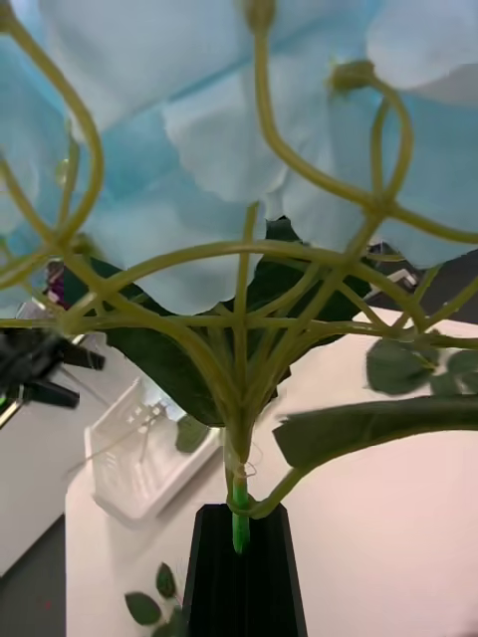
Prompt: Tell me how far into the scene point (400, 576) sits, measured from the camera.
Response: The camera is 363 millimeters from point (400, 576).

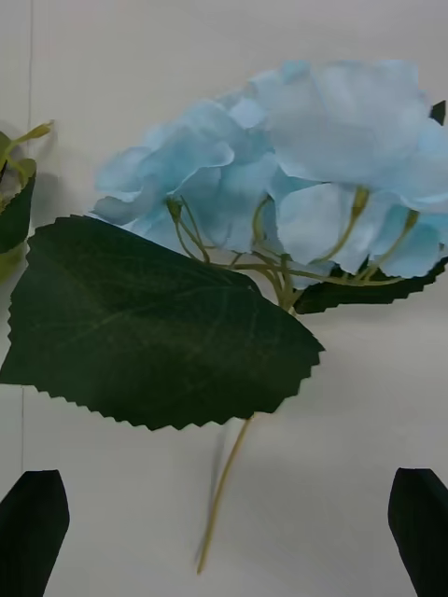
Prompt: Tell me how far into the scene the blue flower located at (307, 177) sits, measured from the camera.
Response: The camera is 111 millimeters from the blue flower located at (307, 177).

